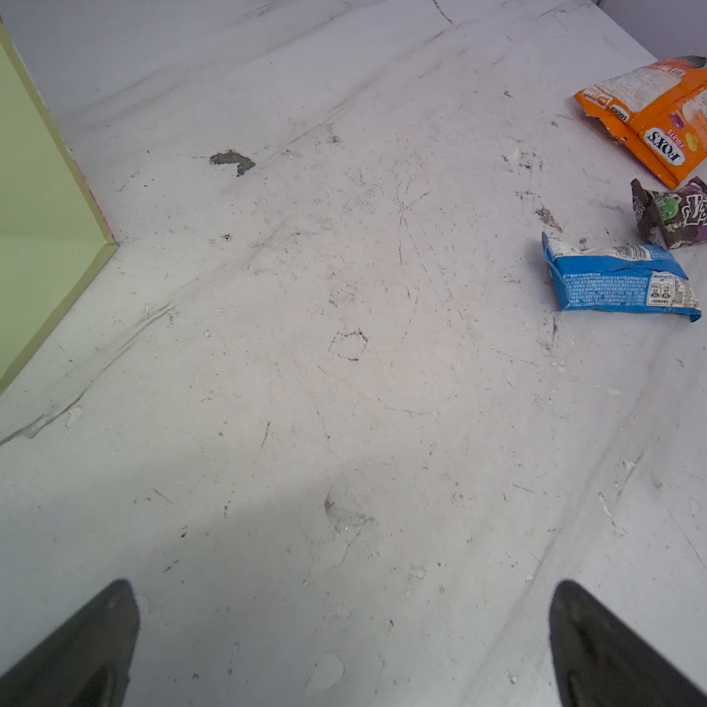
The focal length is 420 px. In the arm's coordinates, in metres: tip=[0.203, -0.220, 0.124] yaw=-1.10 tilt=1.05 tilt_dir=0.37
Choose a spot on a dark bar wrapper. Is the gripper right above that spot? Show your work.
Dark bar wrapper: pixel (684, 216)
Spot straight below the gripper: (302, 634)
Offset right in the picture ≈ 0.283 m
Offset up in the picture ≈ 0.261 m
Picture right, in the arm's axes = (cos(yaw), sin(yaw)) = (cos(-1.10), sin(-1.10)) = (0.454, -0.891)
Picture up, in the arm's axes = (-sin(yaw), cos(yaw)) = (0.891, 0.454)
Move = offset right × picture right + offset up × picture up = 0.283 × (0.454, -0.891) + 0.261 × (0.891, 0.454) = (0.361, -0.134) m
New position = tip + move = (0.203, -0.220) + (0.361, -0.134) = (0.564, -0.354) m
Length of the move = √(0.361² + (-0.134)²) = 0.385 m
Lined up (within 0.02 m)? 0.385 ≥ 0.02, so no
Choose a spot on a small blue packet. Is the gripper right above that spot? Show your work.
Small blue packet: pixel (630, 278)
Spot straight below the gripper: (302, 634)
Offset right in the picture ≈ 0.220 m
Offset up in the picture ≈ 0.201 m
Picture right, in the arm's axes = (cos(yaw), sin(yaw)) = (cos(-1.10), sin(-1.10)) = (0.454, -0.891)
Picture up, in the arm's axes = (-sin(yaw), cos(yaw)) = (0.891, 0.454)
Move = offset right × picture right + offset up × picture up = 0.220 × (0.454, -0.891) + 0.201 × (0.891, 0.454) = (0.279, -0.105) m
New position = tip + move = (0.203, -0.220) + (0.279, -0.105) = (0.482, -0.325) m
Length of the move = √(0.279² + (-0.105)²) = 0.298 m
Lined up (within 0.02 m)? 0.298 ≥ 0.02, so no
